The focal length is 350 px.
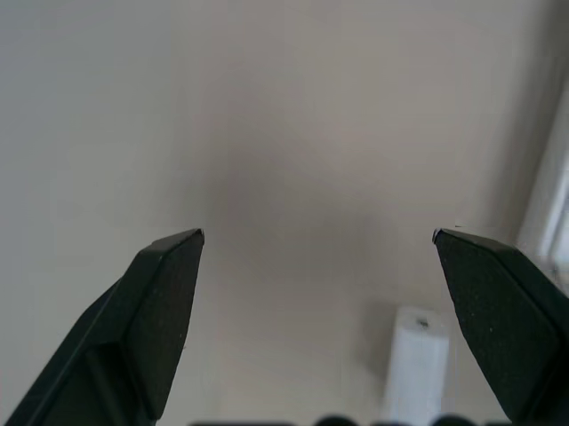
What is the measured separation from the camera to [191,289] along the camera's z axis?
9.3 centimetres

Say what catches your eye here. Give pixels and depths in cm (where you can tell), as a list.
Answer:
- white charger (416, 363)
- power strip (548, 214): 15.1 cm

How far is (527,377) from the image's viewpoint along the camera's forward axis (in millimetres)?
65

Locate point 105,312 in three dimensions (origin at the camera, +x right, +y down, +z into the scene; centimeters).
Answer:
(-3.3, 1.8, 6.3)

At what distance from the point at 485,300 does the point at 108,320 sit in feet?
0.26

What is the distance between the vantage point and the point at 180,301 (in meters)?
0.08

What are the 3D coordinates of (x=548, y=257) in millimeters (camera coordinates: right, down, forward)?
(113, 19, 148)

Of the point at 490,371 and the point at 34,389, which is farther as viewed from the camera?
the point at 490,371

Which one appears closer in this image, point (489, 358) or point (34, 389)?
point (34, 389)

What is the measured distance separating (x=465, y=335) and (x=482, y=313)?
0.037ft

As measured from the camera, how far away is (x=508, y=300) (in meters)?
0.07

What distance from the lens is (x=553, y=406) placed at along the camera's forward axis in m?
0.06

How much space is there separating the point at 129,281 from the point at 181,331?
0.070ft

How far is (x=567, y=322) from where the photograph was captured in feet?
0.20

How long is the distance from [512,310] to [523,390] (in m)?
0.01

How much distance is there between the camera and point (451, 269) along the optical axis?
0.314 feet

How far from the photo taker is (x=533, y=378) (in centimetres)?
6.4
